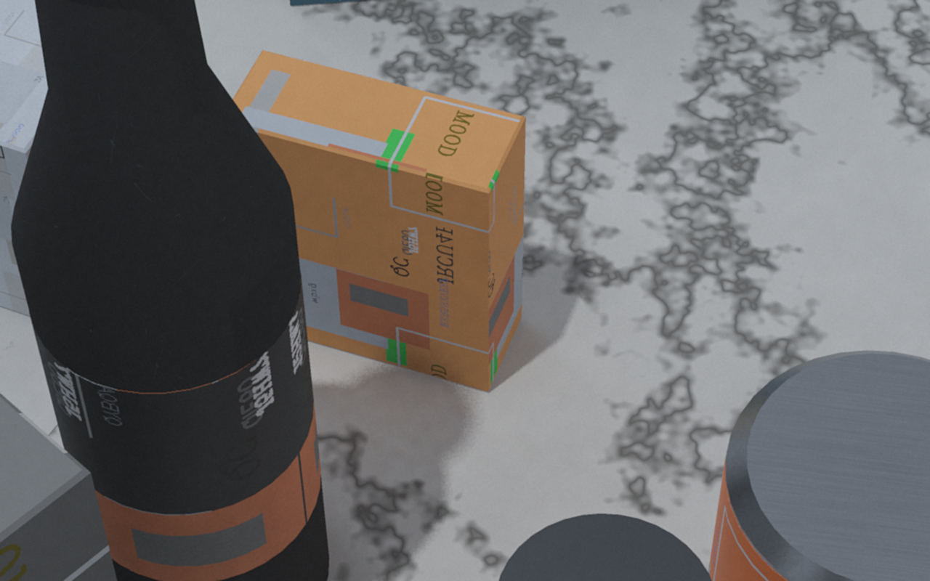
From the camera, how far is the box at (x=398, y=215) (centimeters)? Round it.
about 56cm

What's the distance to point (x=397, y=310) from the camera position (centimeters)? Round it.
about 59cm

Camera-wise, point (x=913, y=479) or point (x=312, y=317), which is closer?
point (x=913, y=479)

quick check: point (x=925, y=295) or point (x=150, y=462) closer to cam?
point (x=150, y=462)

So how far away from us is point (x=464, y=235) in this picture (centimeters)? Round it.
about 55cm

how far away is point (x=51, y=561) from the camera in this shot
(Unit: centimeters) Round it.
about 32cm

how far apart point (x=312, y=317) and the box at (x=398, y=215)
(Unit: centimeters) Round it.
about 6cm

